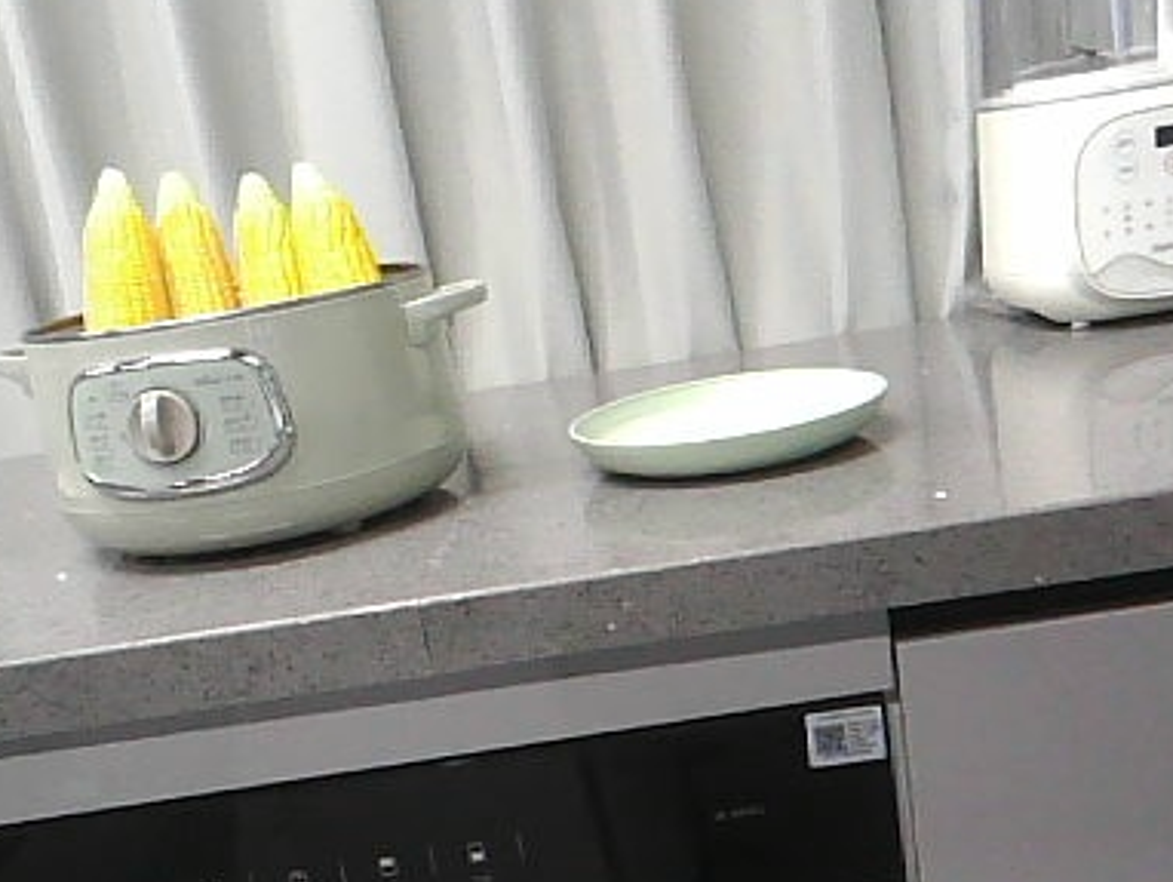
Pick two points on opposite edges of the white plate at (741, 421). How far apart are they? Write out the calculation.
Actual size ≈ 17.7 cm
Endpoints: (581, 448), (878, 398)
Size in the image = sqrt((878 - 581)^2 + (448 - 398)^2) = 301 px
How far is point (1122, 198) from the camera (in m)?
1.101
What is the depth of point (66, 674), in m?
0.750
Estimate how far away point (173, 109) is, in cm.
126.8
